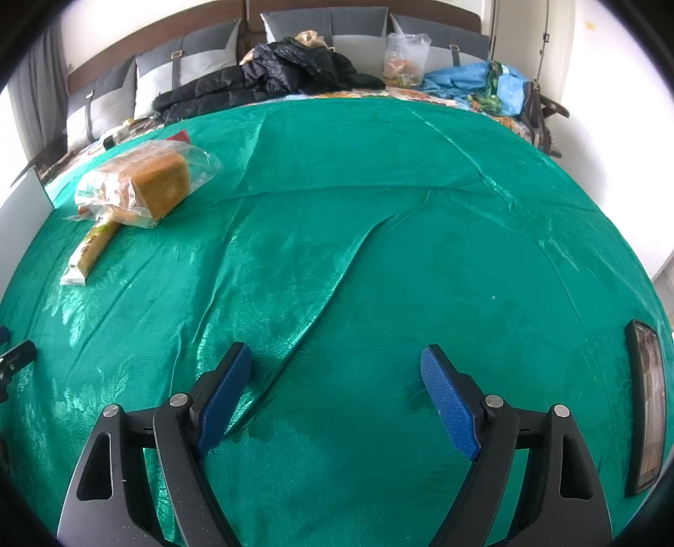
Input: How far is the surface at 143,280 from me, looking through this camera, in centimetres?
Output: 14.3 cm
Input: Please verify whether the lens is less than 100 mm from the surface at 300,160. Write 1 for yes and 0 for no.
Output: 0
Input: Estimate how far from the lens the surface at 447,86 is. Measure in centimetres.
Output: 84.2 cm
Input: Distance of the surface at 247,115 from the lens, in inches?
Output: 13.7 in
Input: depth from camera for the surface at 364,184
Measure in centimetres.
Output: 20.1 cm
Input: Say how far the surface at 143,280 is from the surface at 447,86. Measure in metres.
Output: 1.288 m
